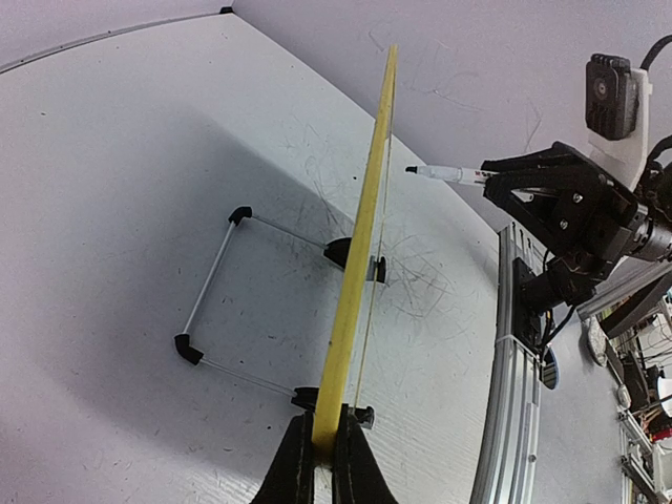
1. I need to know which of the spot at pixel (621,312) and the spot at pixel (312,448) is farther from the camera.
the spot at pixel (621,312)
2. Depth estimate for the spot at pixel (528,148), please. (in centimeters)
57.5 cm
3. I want to know how far the spot at pixel (350,267) is from the camera. (in centimeters)
10.5 cm
